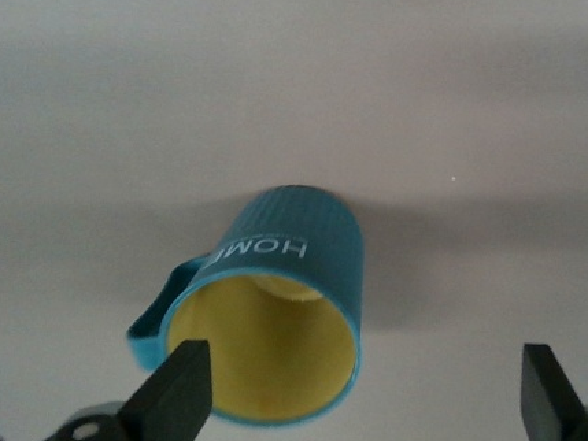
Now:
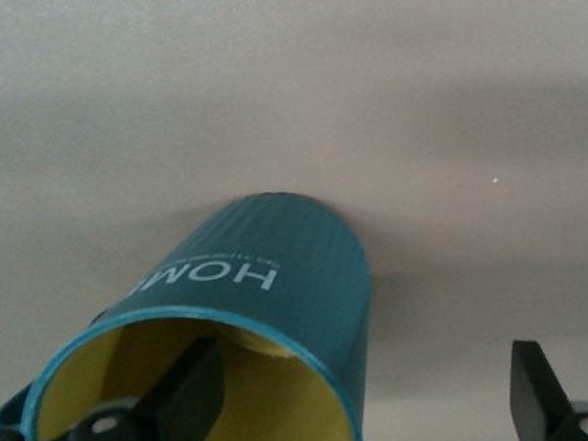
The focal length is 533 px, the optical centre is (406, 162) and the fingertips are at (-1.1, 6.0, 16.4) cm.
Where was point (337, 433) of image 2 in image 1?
[345, 345]
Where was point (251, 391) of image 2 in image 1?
[290, 322]
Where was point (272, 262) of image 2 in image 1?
[303, 239]
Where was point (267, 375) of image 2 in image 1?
[301, 313]
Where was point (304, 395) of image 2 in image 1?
[324, 323]
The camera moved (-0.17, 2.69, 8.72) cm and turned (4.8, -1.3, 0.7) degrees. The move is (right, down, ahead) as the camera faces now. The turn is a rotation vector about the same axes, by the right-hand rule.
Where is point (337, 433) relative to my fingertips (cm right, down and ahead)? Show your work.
Match in image 1: (345, 345)
Lens distortion: small
Corrected for the turn = (345, 345) rotated by (-4.8, 1.3, -0.7) degrees = (358, 397)
Disparity in y = 397 - 433 = -36 px
Pixels from centre = 397 - 162 = 235 px
Depth = (focal length * move down - pixels from centre * move ahead) / disparity = (533 * 2.69 - 235 * 8.72) / (-36) = (1433.77 - 2049.2) / (-36) = -615.43 / (-36) = 17.1 cm
Right of the camera: about -2.2 cm
Down from the camera: about 8.8 cm
From the fingertips = (right, down, depth) - fingertips = (-2.2, 8.8, 17.1) - (-1.1, 6.0, 16.4) = (-1.1, 2.8, 0.7) cm
If I closed now, would that point be between the fingertips? no
